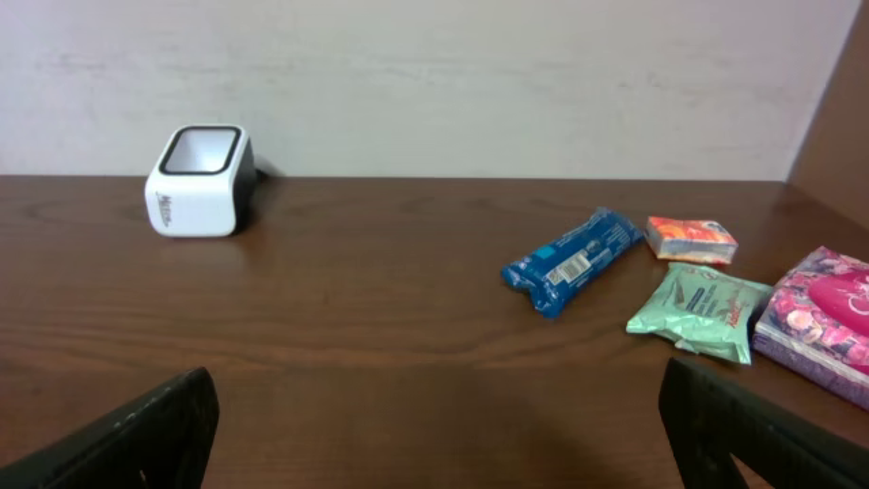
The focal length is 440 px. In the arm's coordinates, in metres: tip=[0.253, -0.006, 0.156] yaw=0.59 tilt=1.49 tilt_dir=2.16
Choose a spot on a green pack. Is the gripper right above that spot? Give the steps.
Green pack: pixel (699, 311)
Spot straight below the gripper: below the image
Error right in the image ≈ 0.205 m
Error up in the image ≈ 0.202 m
Image right, in the arm's axes = (cos(yaw), sin(yaw)) = (cos(0.59), sin(0.59)) = (0.831, 0.556)
Image up, in the arm's axes = (-sin(yaw), cos(yaw)) = (-0.556, 0.831)
Move = error right × image right + error up × image up = 0.205 × (0.831, 0.556) + 0.202 × (-0.556, 0.831) = (0.058, 0.282) m
Goal = tip + move = (0.253, -0.006) + (0.058, 0.282) = (0.311, 0.276) m
Length of the move = √(0.058² + 0.282²) = 0.288 m
Lined up (within 0.02 m)? 0.288 ≥ 0.02, so no
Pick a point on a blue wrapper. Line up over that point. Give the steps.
Blue wrapper: pixel (573, 258)
Spot straight below the gripper: below the image
Error right in the image ≈ 0.125 m
Error up in the image ≈ 0.268 m
Image right, in the arm's axes = (cos(yaw), sin(yaw)) = (cos(0.59), sin(0.59)) = (0.831, 0.556)
Image up, in the arm's axes = (-sin(yaw), cos(yaw)) = (-0.556, 0.831)
Move = error right × image right + error up × image up = 0.125 × (0.831, 0.556) + 0.268 × (-0.556, 0.831) = (-0.045, 0.292) m
Goal = tip + move = (0.253, -0.006) + (-0.045, 0.292) = (0.208, 0.286) m
Length of the move = √((-0.045)² + 0.292²) = 0.295 m
Lined up before the move (within 0.02 m)? 0.295 ≥ 0.02, so no
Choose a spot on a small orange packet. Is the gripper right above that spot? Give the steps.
Small orange packet: pixel (690, 238)
Spot straight below the gripper: below the image
Error right in the image ≈ 0.264 m
Error up in the image ≈ 0.329 m
Image right, in the arm's axes = (cos(yaw), sin(yaw)) = (cos(0.59), sin(0.59)) = (0.831, 0.556)
Image up, in the arm's axes = (-sin(yaw), cos(yaw)) = (-0.556, 0.831)
Move = error right × image right + error up × image up = 0.264 × (0.831, 0.556) + 0.329 × (-0.556, 0.831) = (0.036, 0.420) m
Goal = tip + move = (0.253, -0.006) + (0.036, 0.420) = (0.289, 0.414) m
Length of the move = √(0.036² + 0.420²) = 0.422 m
Lined up (within 0.02 m)? 0.422 ≥ 0.02, so no
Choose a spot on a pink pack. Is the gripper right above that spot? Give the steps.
Pink pack: pixel (824, 317)
Spot straight below the gripper: below the image
Error right in the image ≈ 0.279 m
Error up in the image ≈ 0.181 m
Image right, in the arm's axes = (cos(yaw), sin(yaw)) = (cos(0.59), sin(0.59)) = (0.831, 0.556)
Image up, in the arm's axes = (-sin(yaw), cos(yaw)) = (-0.556, 0.831)
Move = error right × image right + error up × image up = 0.279 × (0.831, 0.556) + 0.181 × (-0.556, 0.831) = (0.131, 0.306) m
Goal = tip + move = (0.253, -0.006) + (0.131, 0.306) = (0.384, 0.300) m
Length of the move = √(0.131² + 0.306²) = 0.333 m
Lined up (within 0.02 m)? 0.333 ≥ 0.02, so no
